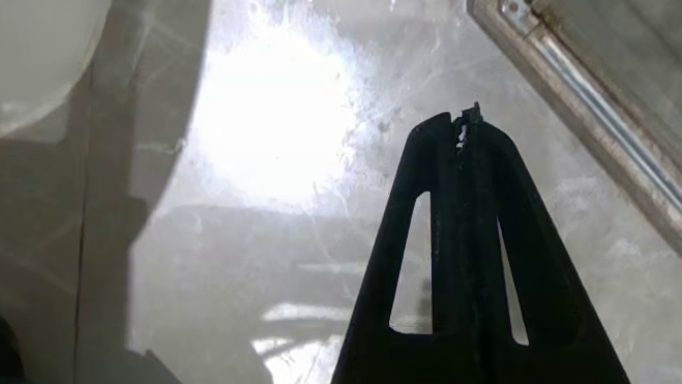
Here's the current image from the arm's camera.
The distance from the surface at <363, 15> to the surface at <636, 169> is 27.7 cm.
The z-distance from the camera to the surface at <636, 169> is 55.5 cm.
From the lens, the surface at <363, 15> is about 59.8 cm away.
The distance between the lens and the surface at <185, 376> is 62.1 cm.
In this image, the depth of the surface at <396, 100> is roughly 60.1 cm.
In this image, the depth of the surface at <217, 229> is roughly 61.5 cm.
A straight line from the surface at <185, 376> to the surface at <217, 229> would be 13.7 cm long.
